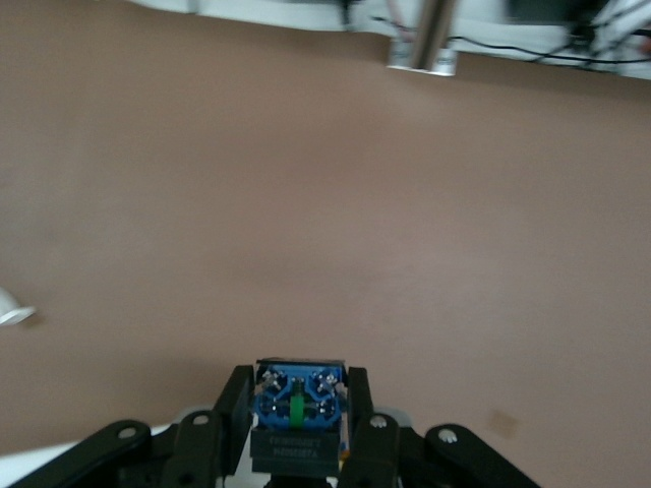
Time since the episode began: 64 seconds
Where along the depth axis is the spot at (x=167, y=16), counting from the camera? A rough figure will do. Use a full sentence.
Answer:
From where the picture was taken, the spot at (x=167, y=16) is about 56 centimetres away.
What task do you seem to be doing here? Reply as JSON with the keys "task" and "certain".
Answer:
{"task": "unclear, possibly reaching over a mostly empty brown surface", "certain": false}
How far does the spot at (x=276, y=116) lie from the point of view of this shot? A rough figure will do. Use a full sentence.
Answer:
The z-distance from the camera to the spot at (x=276, y=116) is 52 centimetres.
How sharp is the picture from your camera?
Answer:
Somewhat soft and grainy
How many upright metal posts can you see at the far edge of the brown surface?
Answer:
There is one metal post.
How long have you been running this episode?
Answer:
64 seconds
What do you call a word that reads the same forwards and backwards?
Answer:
A palindrome
Depth check: is the spot near (x=299, y=415) in front of the spot at (x=455, y=125) from the camera's point of view? Yes or no?
Answer:
yes
